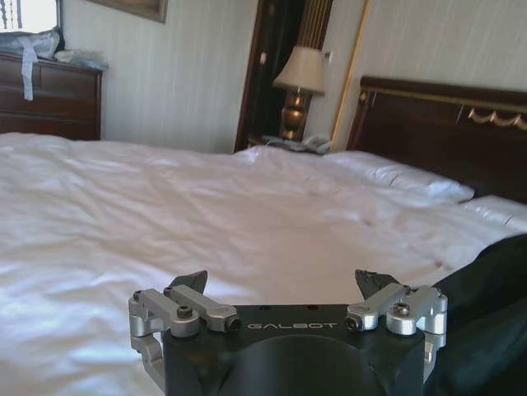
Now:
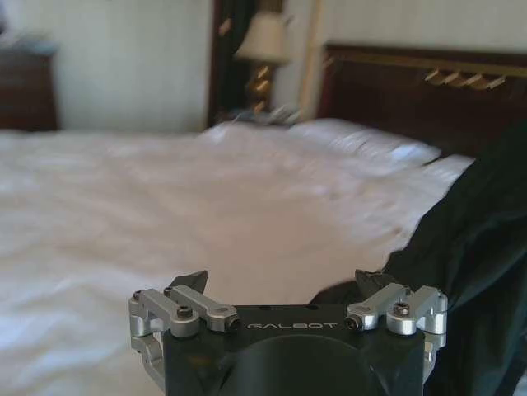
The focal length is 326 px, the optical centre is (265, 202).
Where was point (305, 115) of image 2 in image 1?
[336, 146]
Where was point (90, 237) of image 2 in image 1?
[129, 237]
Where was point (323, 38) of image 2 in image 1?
[359, 72]
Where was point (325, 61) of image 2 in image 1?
[360, 95]
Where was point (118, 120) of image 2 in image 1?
[153, 137]
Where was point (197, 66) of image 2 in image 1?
[233, 92]
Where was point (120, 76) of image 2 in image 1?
[160, 96]
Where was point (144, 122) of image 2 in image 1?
[177, 141]
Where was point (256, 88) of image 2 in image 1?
[290, 116]
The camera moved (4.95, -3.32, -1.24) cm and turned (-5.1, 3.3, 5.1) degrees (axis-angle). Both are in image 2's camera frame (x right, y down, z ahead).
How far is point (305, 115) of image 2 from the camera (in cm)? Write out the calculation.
In image 1: (336, 146)
Lens distortion: small
With the camera's turn undone = (336, 146) rotated by (5.1, -3.3, -5.1) degrees = (311, 111)
Disparity in x = 311 - 305 = 6 px, too small to triangulate
Depth ≈ 261.9 cm
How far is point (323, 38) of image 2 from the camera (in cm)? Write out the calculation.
In image 1: (359, 72)
Lens distortion: small
With the camera's turn undone = (359, 72) rotated by (5.1, -3.3, -5.1) degrees = (329, 32)
Disparity in x = 329 - 323 = 6 px, too small to triangulate
Depth ≈ 237.8 cm
